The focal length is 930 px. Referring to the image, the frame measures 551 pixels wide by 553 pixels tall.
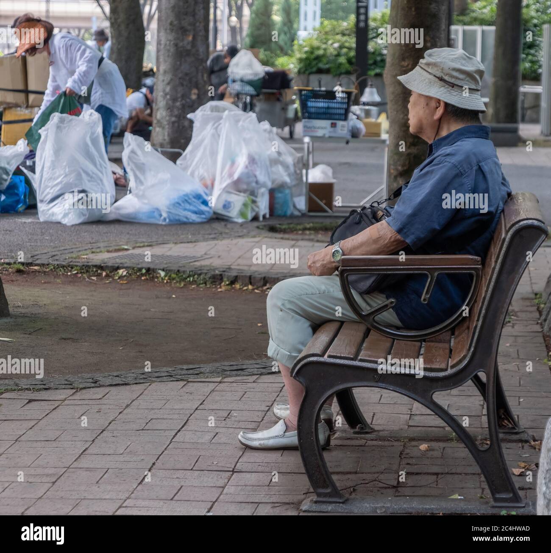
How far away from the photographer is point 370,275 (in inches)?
135

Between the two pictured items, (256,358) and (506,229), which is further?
(256,358)

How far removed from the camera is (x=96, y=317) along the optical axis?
618cm

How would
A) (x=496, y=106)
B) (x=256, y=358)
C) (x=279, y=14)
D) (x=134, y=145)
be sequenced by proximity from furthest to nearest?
(x=279, y=14)
(x=496, y=106)
(x=134, y=145)
(x=256, y=358)

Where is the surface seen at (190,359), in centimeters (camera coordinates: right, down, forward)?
(-48, 47, 529)

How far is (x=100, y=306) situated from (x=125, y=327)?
24.9 inches

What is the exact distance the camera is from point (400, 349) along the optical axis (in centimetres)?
328

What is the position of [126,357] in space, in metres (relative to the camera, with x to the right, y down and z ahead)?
(-0.84, 0.46, 5.27)

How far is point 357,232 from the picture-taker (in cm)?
360

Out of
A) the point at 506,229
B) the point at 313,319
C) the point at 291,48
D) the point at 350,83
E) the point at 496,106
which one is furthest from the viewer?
the point at 291,48

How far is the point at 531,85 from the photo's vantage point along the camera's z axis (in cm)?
2911

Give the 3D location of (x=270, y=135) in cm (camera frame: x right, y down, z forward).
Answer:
(-5, -154, 1017)

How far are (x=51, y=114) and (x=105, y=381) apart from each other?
6.43 metres

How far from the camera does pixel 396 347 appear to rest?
331 cm

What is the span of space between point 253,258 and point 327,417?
4052mm

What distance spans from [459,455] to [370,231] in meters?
1.01

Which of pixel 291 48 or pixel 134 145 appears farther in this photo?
pixel 291 48

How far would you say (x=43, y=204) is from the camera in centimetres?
983

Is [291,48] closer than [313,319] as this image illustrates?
No

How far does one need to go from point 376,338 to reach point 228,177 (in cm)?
670

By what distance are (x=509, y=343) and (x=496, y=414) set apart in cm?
220

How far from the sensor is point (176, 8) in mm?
11516
